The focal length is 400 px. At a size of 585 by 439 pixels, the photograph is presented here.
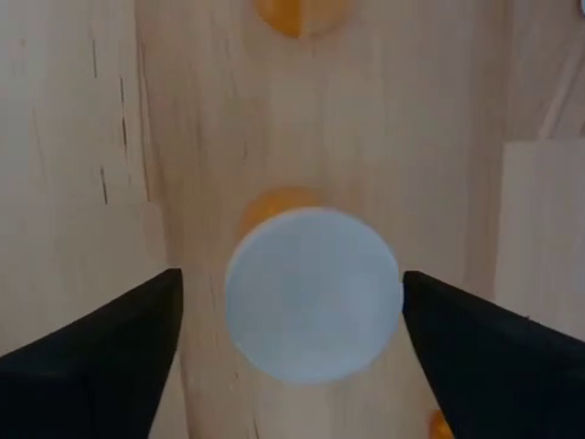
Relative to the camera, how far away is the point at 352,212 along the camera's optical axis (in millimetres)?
161

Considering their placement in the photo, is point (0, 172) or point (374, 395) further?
point (374, 395)

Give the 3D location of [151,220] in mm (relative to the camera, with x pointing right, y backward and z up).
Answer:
(-56, -152, 0)

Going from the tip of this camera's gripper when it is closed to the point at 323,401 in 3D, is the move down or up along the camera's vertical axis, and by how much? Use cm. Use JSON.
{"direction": "down", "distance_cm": 6.2}

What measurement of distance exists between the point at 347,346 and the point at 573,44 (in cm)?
14.9

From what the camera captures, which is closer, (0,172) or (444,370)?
(444,370)

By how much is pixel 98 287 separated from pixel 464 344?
0.443 feet

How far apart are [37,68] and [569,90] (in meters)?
0.203

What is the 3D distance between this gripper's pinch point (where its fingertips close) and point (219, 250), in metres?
0.058

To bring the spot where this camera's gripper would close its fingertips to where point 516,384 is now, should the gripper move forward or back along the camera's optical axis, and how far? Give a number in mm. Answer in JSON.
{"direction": "back", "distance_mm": 40}

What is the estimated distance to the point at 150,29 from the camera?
138 millimetres

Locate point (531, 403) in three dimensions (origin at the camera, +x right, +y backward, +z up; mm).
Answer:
(39, -67, -30)

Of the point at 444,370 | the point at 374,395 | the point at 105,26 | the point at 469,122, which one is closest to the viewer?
the point at 444,370

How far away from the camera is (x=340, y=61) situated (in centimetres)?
14.9

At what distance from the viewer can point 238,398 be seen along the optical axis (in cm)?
17.3

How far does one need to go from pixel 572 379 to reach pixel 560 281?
0.142 meters

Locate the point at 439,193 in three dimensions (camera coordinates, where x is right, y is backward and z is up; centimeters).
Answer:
(5.9, -16.4, 1.1)

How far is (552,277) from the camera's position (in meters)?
0.179

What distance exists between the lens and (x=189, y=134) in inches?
5.79

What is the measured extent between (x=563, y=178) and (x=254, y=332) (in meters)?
0.149

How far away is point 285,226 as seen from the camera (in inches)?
3.59

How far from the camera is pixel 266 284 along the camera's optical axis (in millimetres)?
93

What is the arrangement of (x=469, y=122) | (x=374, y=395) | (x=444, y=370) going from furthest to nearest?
1. (x=374, y=395)
2. (x=469, y=122)
3. (x=444, y=370)

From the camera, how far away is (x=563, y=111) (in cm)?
16.4

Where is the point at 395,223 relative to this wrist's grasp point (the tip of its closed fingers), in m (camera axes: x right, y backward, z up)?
(0.040, -0.055, 0.018)

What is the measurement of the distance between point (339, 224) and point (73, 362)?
2.36 inches

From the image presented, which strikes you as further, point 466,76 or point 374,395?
point 374,395
